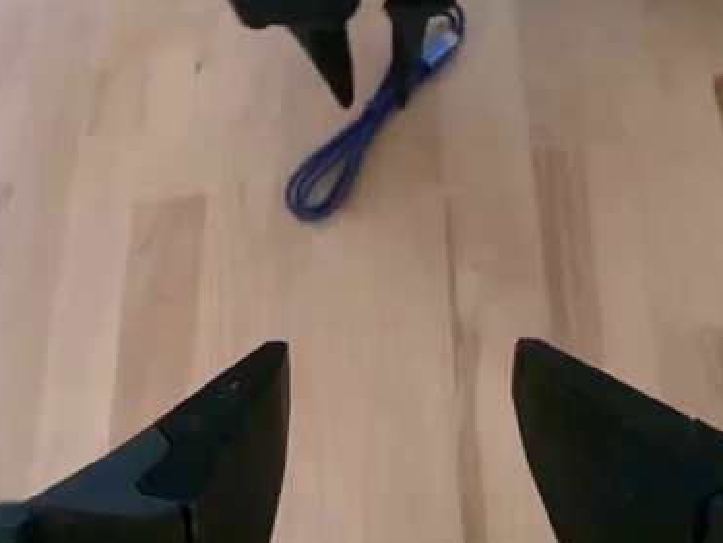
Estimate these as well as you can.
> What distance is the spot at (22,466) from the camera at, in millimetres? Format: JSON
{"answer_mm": 346}
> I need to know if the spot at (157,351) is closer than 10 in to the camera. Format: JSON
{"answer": false}
